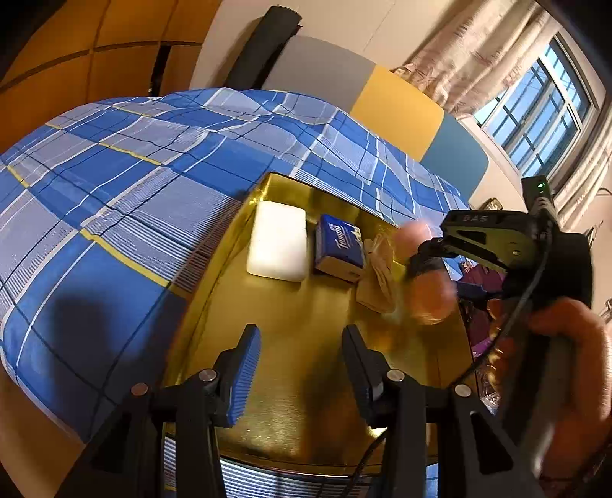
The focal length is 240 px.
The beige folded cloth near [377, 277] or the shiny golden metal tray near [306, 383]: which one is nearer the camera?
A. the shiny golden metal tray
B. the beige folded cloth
A
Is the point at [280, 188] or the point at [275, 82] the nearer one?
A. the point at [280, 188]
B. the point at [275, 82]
A
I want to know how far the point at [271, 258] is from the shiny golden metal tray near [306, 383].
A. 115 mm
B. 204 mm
A
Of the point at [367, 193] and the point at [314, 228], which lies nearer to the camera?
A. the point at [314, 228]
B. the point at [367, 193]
A
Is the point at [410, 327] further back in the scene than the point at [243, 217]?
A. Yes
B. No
A
